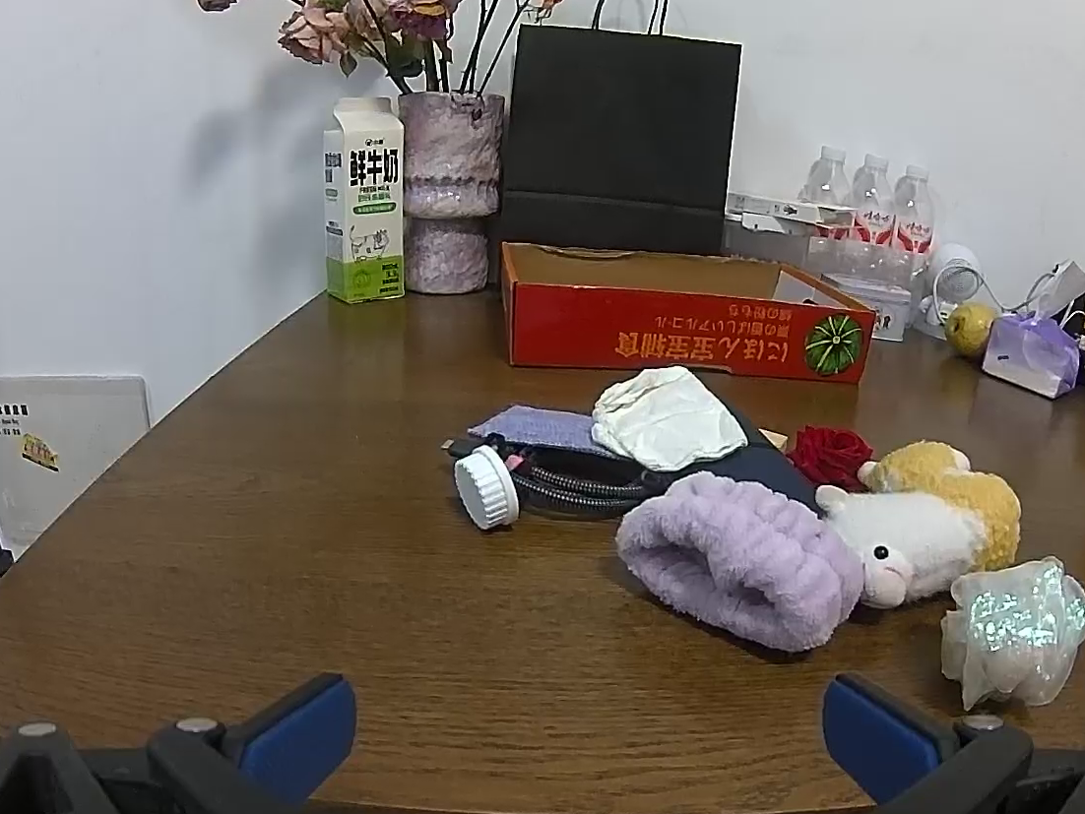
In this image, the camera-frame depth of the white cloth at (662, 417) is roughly 41 centimetres.
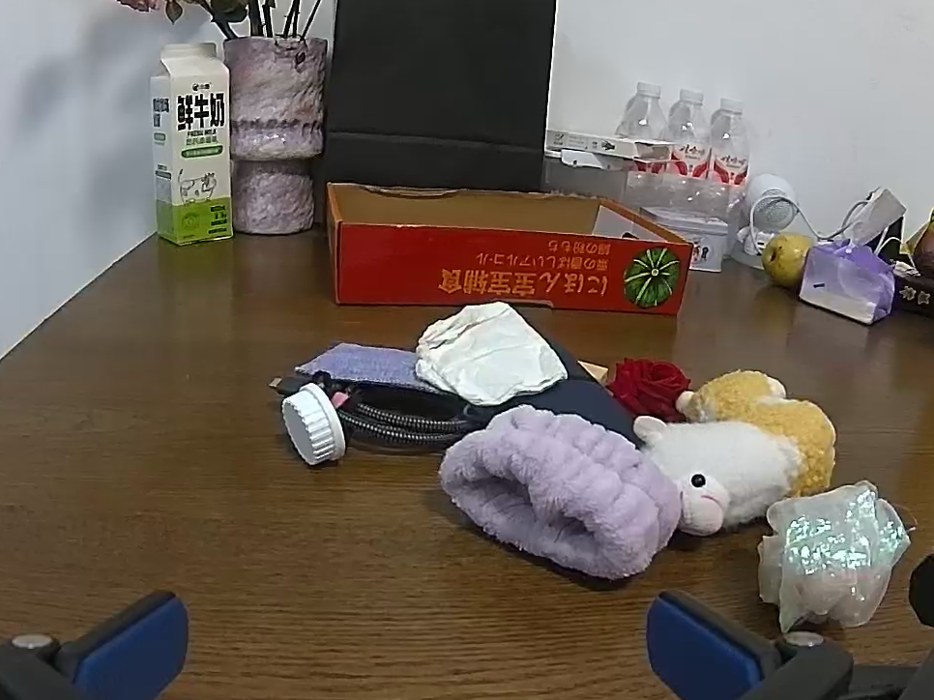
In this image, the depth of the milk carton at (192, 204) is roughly 76 centimetres.
